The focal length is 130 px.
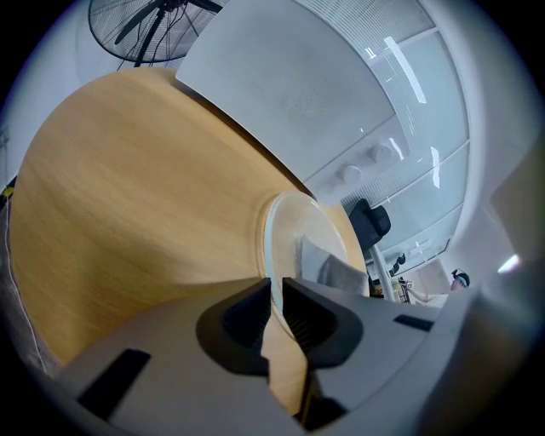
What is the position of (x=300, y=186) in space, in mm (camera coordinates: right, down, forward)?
(63, -74, 298)

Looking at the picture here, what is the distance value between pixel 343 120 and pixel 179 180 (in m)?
0.26

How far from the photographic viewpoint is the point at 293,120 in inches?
7.57

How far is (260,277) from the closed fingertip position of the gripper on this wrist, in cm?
2.4

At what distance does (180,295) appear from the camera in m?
0.07

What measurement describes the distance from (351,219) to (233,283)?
1.21 metres

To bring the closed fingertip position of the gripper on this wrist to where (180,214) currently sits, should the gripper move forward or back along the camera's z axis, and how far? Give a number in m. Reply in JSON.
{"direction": "back", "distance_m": 0.021}

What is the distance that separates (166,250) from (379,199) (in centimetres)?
148.0

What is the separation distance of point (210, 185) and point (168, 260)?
0.08m

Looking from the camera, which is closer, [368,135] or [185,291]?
[185,291]

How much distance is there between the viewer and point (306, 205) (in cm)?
21.6

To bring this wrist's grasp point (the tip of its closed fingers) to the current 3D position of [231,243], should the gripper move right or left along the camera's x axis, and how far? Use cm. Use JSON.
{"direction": "left", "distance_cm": 4.6}

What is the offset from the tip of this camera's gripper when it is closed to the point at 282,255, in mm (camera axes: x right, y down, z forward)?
(2, -12, 30)

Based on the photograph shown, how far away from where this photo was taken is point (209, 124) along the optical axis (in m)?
0.17

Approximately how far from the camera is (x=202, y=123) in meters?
0.16

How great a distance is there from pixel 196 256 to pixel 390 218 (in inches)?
69.91

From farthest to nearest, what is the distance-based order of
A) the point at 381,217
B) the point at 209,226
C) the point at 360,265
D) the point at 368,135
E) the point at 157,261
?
the point at 381,217 > the point at 360,265 > the point at 368,135 > the point at 209,226 > the point at 157,261

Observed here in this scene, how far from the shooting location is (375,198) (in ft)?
3.42

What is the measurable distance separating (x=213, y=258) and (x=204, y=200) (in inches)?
2.13

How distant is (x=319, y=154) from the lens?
0.748 feet

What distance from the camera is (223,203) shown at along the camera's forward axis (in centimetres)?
12.5

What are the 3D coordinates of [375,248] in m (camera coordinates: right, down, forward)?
(1.106, 0.333, 1.172)

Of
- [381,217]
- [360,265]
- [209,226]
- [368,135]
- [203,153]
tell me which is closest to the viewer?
[209,226]

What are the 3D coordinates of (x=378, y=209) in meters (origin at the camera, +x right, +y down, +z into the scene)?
(0.970, -0.082, 0.998)

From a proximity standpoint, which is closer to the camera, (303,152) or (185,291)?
(185,291)

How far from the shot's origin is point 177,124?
12.2 centimetres
